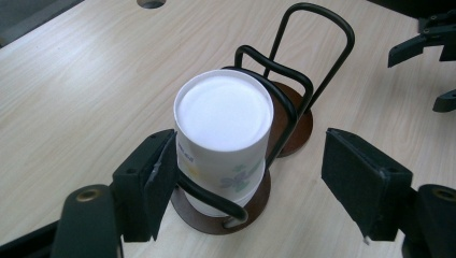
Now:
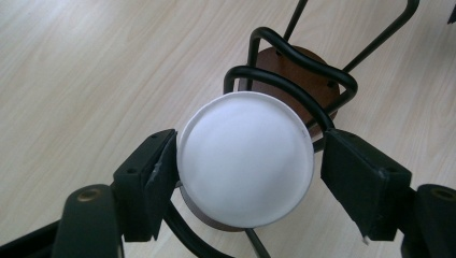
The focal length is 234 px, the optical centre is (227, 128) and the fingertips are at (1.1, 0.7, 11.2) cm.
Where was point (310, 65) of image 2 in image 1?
[279, 69]
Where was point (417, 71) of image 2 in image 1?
[377, 106]
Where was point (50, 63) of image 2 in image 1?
[68, 84]
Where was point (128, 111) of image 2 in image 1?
[129, 125]
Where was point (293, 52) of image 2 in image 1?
[267, 61]
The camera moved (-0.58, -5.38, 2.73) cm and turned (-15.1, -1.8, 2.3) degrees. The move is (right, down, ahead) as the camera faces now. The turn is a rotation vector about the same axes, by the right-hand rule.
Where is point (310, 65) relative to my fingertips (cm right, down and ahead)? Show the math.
Same point in image 1: (279, 69)
Lens distortion: small
With the camera's turn undone = (279, 69) rotated by (15.1, 1.8, -2.3) degrees = (289, -6)
Parallax in y = -6 - 65 = -71 px
Pixels from centre = -6 - 128 = -134 px
Depth = (focal length * move down - pixels from centre * move ahead) / parallax = (234 * (-5.38) - (-134) * 2.73) / (-71) = (-1258.92 - (-365.82)) / (-71) = -893.1 / (-71) = 12.6 cm
Right of the camera = (x - centre x) * depth / focal length = (310 - 227) * 12.6 / 234 = 4.5 cm
Down from the camera = (y - centre y) * depth / focal length = (65 - 128) * 12.6 / 234 = -3.4 cm
Offset = (right, down, depth) - fingertips = (4.5, -3.4, 12.6) - (1.1, 0.7, 11.2) = (3.4, -4.1, 1.4) cm
Is that point where the fingertips would close? no
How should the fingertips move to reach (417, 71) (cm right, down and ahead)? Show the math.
Same point in image 1: (377, 106)
Lens distortion: small
With the camera's turn undone = (377, 106) rotated by (15.1, 1.8, -2.3) degrees = (396, 32)
Parallax in y = 32 - 71 = -39 px
Pixels from centre = 32 - 128 = -96 px
Depth = (focal length * move down - pixels from centre * move ahead) / parallax = (234 * (-5.38) - (-96) * 2.73) / (-39) = (-1258.92 - (-262.08)) / (-39) = -996.84 / (-39) = 25.6 cm
Right of the camera ~ 21.2 cm
Down from the camera ~ -6.3 cm
Offset = (right, down, depth) - fingertips = (21.2, -6.3, 25.6) - (1.1, 0.7, 11.2) = (20.1, -7.0, 14.4) cm
Is that point where the fingertips would close? no
